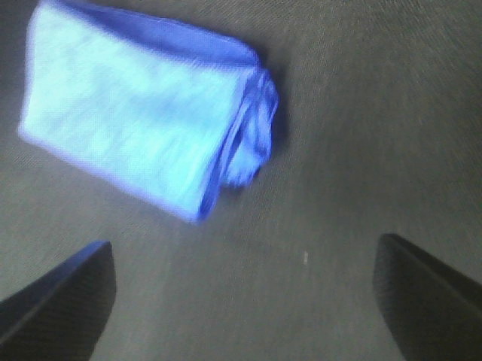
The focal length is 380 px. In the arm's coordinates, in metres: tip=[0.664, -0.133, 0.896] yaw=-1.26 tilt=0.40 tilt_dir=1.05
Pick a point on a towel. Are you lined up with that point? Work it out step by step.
Towel: pixel (151, 106)
Where the gripper would land: (293, 198)
Gap right in the picture ≈ -0.088 m
Gap up in the picture ≈ 0.062 m
Picture right, in the arm's axes = (cos(yaw), sin(yaw)) = (cos(-1.26), sin(-1.26)) = (0.306, -0.952)
Picture up, in the arm's axes = (-sin(yaw), cos(yaw)) = (0.952, 0.306)
Move = gap right × picture right + gap up × picture up = -0.088 × (0.306, -0.952) + 0.062 × (0.952, 0.306) = (0.032, 0.103) m
Goal = tip + move = (0.664, -0.133) + (0.032, 0.103) = (0.696, -0.030) m
Distance to move = √(0.032² + 0.103²) = 0.108 m
Lined up (within 0.02 m)? 0.108 ≥ 0.02, so no
